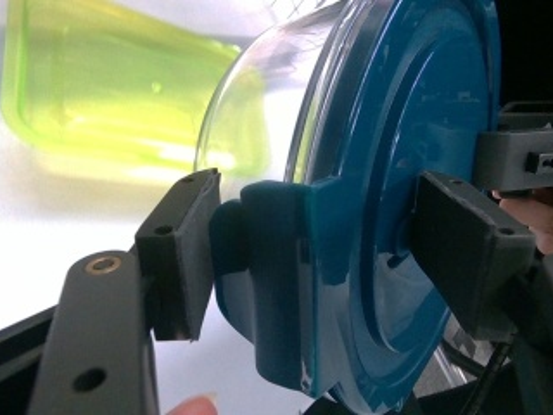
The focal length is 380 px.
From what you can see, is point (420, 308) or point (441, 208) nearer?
point (441, 208)

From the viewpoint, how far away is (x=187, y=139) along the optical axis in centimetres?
28.6

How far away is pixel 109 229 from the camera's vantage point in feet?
0.76

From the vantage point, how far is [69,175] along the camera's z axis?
9.07 inches

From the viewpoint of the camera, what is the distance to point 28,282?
19.8cm

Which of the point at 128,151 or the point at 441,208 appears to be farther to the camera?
the point at 128,151

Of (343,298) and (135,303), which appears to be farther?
(343,298)

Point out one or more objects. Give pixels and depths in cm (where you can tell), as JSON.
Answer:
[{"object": "yellow-green container", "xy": [118, 87], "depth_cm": 26.3}, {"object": "dark blue lid", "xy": [394, 173], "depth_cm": 10.2}, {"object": "clear round container", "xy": [265, 113]}, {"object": "white table", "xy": [6, 251], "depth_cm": 19.7}]

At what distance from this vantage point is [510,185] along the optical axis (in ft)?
0.50

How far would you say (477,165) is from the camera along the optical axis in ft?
0.52

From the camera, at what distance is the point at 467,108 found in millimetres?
146

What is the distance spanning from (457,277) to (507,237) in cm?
1.8

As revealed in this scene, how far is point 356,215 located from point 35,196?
0.20 m

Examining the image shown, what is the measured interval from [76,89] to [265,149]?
19.6 centimetres

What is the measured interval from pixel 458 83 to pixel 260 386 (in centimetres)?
21.5

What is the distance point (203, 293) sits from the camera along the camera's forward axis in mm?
89

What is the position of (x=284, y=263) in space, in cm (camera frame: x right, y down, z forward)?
(0.2, 1.3, 8.6)

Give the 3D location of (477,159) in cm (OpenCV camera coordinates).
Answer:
(8.7, -2.0, 15.7)
